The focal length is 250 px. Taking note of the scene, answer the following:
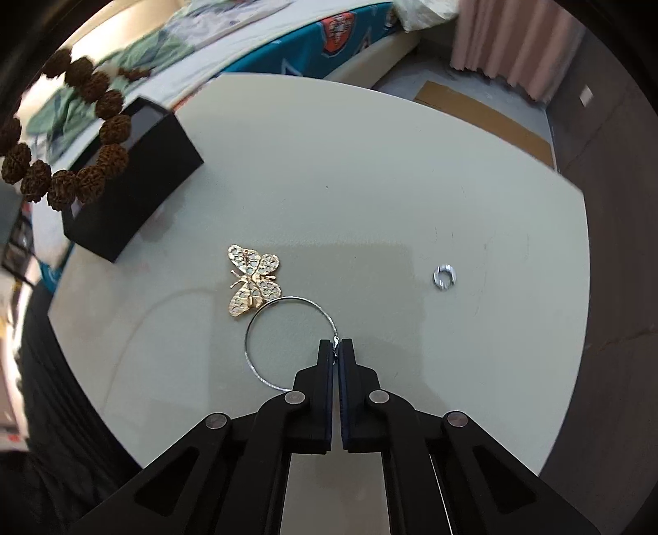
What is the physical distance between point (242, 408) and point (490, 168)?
24.2 cm

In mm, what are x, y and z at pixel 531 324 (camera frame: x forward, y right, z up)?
(123, 126, -26)

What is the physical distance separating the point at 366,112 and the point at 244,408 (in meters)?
0.238

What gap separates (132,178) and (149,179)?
16 mm

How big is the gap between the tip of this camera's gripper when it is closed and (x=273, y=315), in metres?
0.040

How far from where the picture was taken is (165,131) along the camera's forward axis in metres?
0.131

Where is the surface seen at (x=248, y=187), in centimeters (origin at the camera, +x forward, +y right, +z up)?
(16.6, -6.0, 6.9)

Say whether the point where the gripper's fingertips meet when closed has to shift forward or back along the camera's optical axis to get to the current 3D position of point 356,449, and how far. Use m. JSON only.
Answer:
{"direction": "back", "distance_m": 0.065}

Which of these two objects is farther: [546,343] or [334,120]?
[334,120]

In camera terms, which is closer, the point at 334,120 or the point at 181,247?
the point at 181,247

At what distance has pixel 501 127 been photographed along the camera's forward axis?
759mm

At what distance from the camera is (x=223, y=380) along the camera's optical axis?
0.128m

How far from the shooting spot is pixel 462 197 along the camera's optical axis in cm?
15.2

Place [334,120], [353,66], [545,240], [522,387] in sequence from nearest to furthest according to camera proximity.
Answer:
[522,387] → [545,240] → [334,120] → [353,66]

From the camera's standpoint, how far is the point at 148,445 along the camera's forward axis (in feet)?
0.366

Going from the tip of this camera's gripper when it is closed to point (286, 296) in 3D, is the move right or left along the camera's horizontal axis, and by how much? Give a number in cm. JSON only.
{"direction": "left", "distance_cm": 2.7}

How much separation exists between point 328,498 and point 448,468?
9.2 centimetres

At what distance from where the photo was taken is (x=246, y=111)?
19.5 cm

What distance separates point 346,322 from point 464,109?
1.160 metres

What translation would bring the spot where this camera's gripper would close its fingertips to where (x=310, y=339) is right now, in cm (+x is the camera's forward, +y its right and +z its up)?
(0.4, -1.3, 0.7)

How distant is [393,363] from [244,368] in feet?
0.268

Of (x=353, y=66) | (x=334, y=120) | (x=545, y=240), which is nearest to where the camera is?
(x=545, y=240)

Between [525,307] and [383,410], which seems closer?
[383,410]

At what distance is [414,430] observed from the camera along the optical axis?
0.196 feet

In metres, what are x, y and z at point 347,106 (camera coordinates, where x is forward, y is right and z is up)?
(0.187, 0.014, 0.158)

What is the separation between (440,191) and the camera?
0.507 ft

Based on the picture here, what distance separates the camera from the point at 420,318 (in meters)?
0.132
